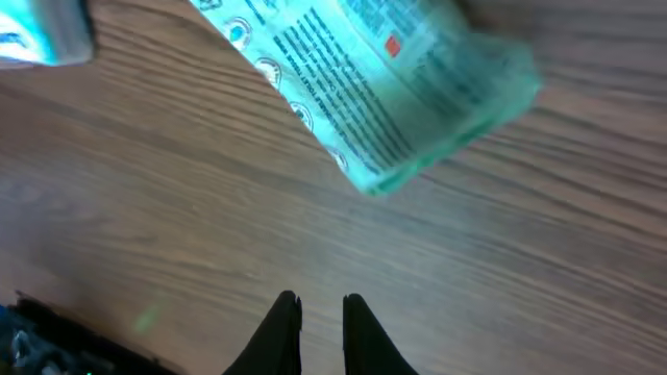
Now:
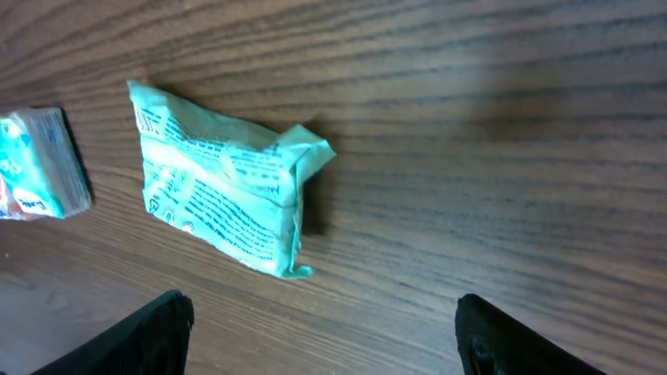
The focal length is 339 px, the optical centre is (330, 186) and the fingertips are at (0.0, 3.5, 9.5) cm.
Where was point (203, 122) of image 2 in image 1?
out of view
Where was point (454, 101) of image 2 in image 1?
out of view
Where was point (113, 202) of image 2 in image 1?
[127, 54]
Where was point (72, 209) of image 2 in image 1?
[67, 56]
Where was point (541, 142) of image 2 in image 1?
out of view
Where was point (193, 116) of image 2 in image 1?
out of view
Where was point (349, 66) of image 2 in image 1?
out of view
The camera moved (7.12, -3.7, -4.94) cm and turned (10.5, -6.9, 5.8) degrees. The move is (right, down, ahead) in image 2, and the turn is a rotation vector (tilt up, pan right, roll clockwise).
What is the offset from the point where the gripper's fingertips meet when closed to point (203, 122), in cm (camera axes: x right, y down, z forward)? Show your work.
In image 1: out of view, so can't triangulate
Estimated depth ~ 16.4 cm
Right of the camera = (x - centre x) * depth / focal length = (203 - 330) * 16.4 / 339 = -6.1 cm
Down from the camera = (y - centre y) * depth / focal length = (122 - 186) * 16.4 / 339 = -3.1 cm
Offset = (right, down, depth) - fingertips = (-6.1, -3.1, 16.4) - (0.0, 3.5, 9.5) = (-6.1, -6.6, 6.9) cm
Between the fingers? no
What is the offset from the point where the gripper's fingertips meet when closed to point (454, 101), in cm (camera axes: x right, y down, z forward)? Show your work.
In image 1: out of view, so can't triangulate
Estimated depth ~ 12.8 cm
Right of the camera = (x - centre x) * depth / focal length = (454 - 330) * 12.8 / 339 = 4.7 cm
Down from the camera = (y - centre y) * depth / focal length = (101 - 186) * 12.8 / 339 = -3.2 cm
Offset = (right, down, depth) - fingertips = (4.7, -3.2, 12.8) - (0.0, 3.5, 9.5) = (4.7, -6.7, 3.3) cm
Between the fingers? no
